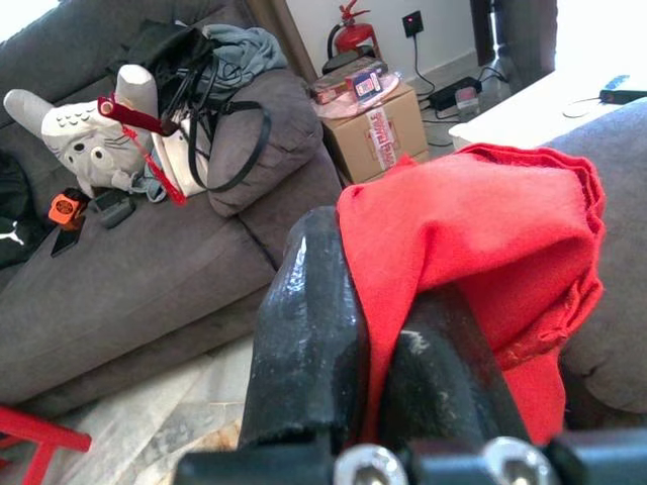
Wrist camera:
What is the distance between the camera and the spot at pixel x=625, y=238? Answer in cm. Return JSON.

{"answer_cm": 35.0}

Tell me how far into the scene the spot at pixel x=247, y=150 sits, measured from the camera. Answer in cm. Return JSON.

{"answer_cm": 82.3}

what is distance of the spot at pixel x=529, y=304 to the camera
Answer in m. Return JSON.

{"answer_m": 0.074}

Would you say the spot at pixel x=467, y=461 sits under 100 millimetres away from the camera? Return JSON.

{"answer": true}

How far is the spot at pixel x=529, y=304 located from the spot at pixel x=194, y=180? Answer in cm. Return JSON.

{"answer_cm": 95.7}

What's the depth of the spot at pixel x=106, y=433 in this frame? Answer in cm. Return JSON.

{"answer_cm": 116.3}

